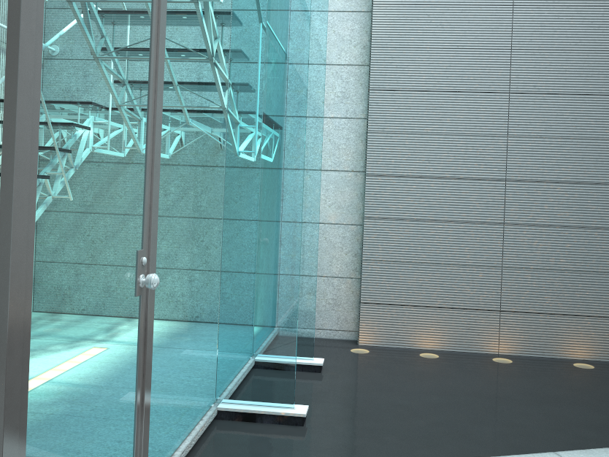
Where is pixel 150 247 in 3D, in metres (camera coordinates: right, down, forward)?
(-0.49, 0.06, 2.09)

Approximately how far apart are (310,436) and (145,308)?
3.85 feet

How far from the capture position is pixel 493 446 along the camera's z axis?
113 inches

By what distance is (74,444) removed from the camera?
5.39ft

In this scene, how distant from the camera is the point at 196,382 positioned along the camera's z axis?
277cm

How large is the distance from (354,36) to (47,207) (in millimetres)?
3807

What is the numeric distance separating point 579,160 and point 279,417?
2877 millimetres

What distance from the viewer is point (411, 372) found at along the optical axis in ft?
13.3

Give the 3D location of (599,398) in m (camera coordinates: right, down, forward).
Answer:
(1.65, 0.95, 3.67)

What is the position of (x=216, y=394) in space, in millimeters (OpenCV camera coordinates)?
(-418, 788, 3113)

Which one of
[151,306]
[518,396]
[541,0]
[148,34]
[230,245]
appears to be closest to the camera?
[148,34]

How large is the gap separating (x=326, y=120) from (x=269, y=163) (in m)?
1.95

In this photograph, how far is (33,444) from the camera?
1.44m

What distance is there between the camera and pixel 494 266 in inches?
182

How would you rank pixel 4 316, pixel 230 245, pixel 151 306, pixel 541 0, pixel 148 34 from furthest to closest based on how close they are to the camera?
pixel 541 0 > pixel 230 245 > pixel 151 306 > pixel 148 34 > pixel 4 316

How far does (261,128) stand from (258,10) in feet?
1.84

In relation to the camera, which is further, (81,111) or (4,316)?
(81,111)

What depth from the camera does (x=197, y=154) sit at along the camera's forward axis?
2.59 m

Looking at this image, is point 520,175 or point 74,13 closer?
point 74,13

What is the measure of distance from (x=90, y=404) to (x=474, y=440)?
1.85 m

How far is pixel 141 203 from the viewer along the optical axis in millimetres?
2009

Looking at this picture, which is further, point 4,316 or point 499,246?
point 499,246

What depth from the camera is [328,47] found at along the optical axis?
4865 mm
